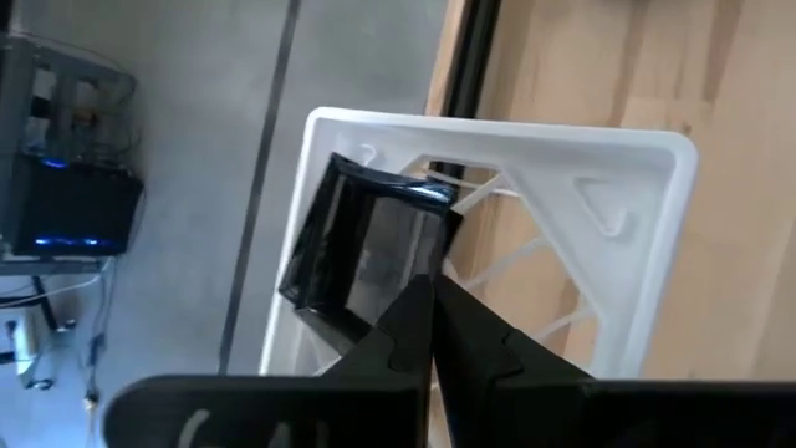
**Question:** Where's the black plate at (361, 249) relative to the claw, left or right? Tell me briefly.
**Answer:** Left, no doubt.

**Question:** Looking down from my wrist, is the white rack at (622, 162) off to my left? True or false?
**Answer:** false

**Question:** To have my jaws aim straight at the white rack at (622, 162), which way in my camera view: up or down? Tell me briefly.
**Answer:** Looks like up.

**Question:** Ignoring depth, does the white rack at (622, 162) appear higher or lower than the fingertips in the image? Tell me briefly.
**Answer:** The white rack at (622, 162) is higher in the image.

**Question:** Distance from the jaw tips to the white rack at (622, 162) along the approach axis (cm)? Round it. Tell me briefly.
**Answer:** Still 1 cm.

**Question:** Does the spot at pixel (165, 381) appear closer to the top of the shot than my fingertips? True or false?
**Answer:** False.

